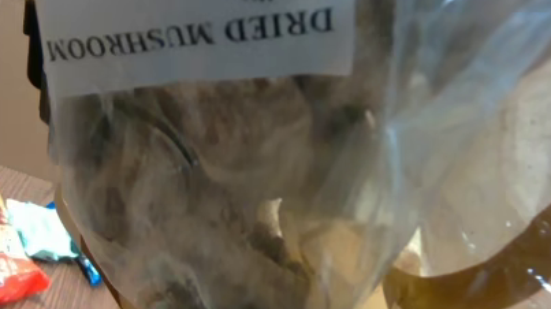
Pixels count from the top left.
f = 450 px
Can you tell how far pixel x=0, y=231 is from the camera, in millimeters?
550 millimeters

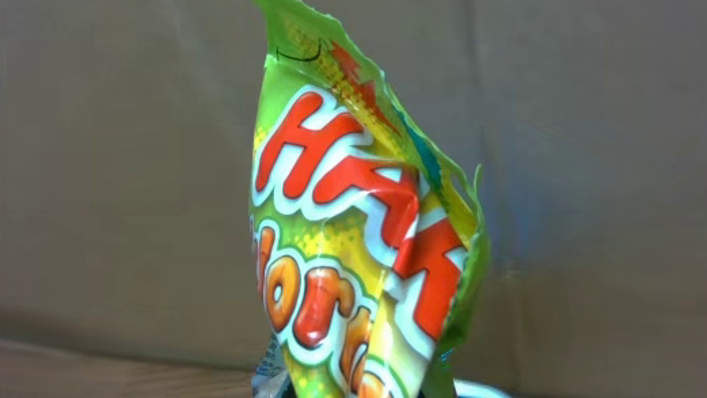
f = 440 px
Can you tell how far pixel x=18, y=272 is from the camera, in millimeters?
424 millimeters

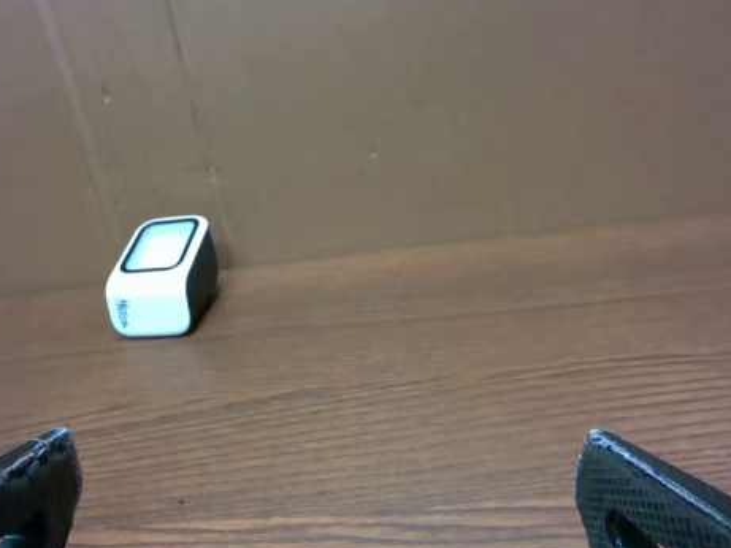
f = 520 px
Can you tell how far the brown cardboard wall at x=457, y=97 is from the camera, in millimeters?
567 millimeters

